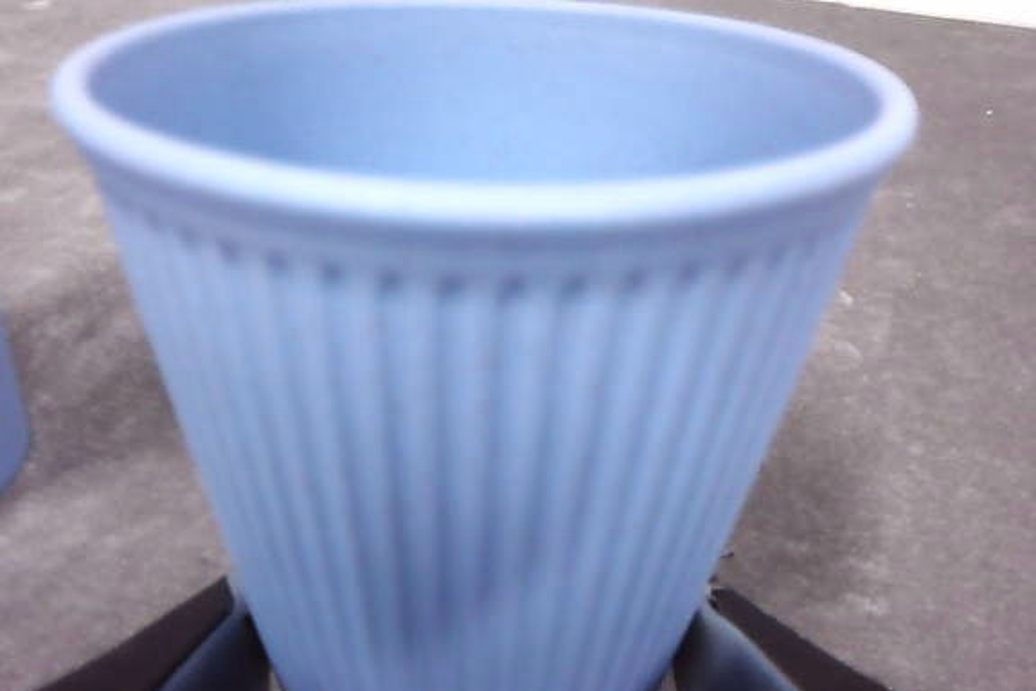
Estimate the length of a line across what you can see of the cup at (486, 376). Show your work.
Actual size ≈ 6.2 cm
Edge pixels: (203, 485), (853, 236)
Size in the image = √((853 − 203)² + (485 − 236)²) = 696 px
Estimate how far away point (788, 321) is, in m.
0.064
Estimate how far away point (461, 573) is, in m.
0.072
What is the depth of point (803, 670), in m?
0.095
